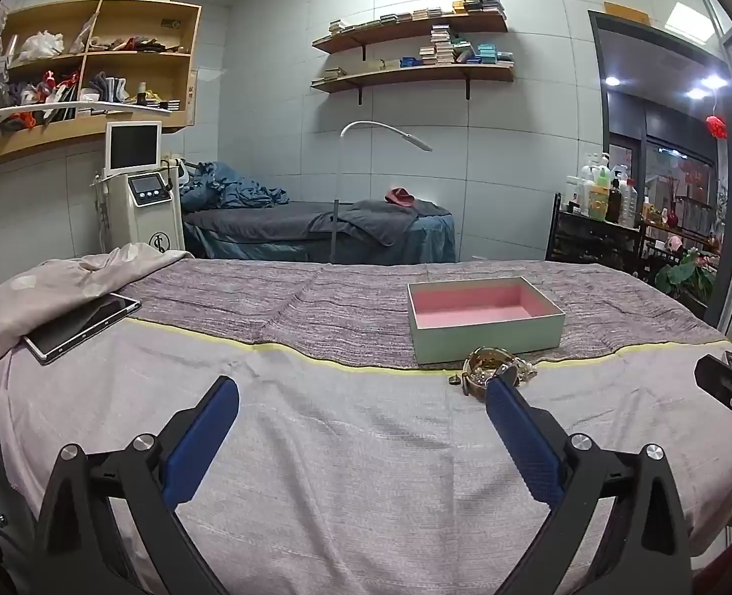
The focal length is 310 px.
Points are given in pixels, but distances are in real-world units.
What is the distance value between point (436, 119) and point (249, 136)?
1635 millimetres

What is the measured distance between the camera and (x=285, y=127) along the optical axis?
200.5cm

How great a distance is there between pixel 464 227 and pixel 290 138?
56.16 inches

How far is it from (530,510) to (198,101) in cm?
327.8

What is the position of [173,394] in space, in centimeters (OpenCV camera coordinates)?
(-20.4, 10.5, 27.0)

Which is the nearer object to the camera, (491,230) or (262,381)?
(262,381)

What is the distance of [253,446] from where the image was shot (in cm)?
22.6

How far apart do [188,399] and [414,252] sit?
989mm

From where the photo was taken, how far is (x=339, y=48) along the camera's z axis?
1506mm

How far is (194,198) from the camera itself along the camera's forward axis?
1.689 metres

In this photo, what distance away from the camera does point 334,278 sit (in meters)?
0.634

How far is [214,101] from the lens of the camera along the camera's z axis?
7.439 feet

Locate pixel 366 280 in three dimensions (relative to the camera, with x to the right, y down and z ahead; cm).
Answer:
(0.1, -3.5, 62.8)

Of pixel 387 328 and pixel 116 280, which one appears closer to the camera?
pixel 387 328

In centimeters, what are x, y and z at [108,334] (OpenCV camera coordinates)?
(-40.9, 6.2, 35.8)

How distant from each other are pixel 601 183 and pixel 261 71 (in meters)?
2.533

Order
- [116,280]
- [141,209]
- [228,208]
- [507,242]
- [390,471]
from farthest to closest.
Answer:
[228,208] > [507,242] > [141,209] > [116,280] > [390,471]

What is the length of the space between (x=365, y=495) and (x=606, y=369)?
1.025ft

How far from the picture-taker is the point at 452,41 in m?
1.093

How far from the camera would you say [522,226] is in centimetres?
141.8

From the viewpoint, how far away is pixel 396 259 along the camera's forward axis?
1.137 metres

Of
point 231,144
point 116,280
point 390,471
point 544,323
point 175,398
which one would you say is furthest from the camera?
point 231,144

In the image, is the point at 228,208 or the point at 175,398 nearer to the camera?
the point at 175,398
